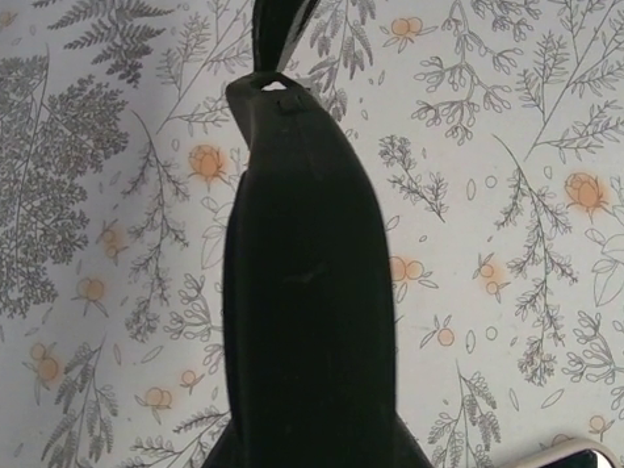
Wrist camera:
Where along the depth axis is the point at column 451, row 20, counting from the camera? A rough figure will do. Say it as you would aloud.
thirteen inches
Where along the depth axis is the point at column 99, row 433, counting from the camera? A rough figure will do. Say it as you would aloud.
twelve inches
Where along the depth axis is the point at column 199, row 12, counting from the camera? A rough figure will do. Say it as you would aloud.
thirteen inches
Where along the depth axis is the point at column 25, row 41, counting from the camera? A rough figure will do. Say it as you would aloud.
thirteen inches
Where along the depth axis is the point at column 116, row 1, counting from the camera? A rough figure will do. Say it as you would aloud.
thirteen inches
